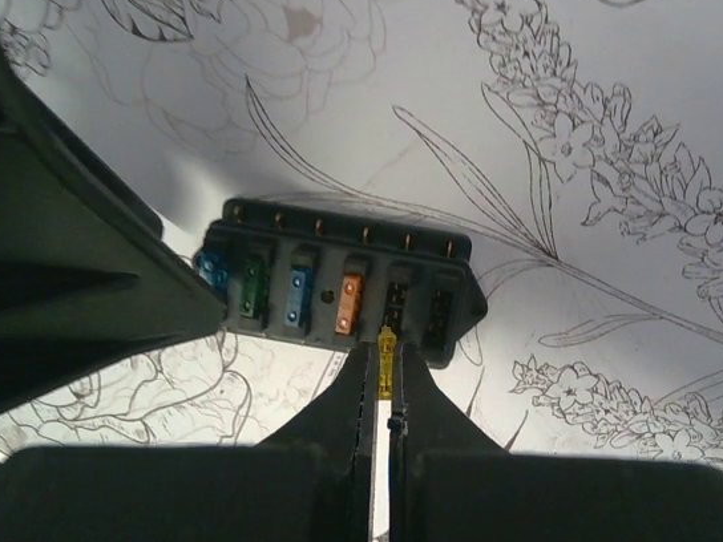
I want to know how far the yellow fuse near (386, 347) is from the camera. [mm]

about 139 mm

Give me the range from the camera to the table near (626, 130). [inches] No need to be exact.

about 7 in

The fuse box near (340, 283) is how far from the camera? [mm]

about 178 mm

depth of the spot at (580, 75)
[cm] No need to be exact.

about 18 cm

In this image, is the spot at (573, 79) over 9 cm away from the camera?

yes

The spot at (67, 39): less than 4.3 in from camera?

no

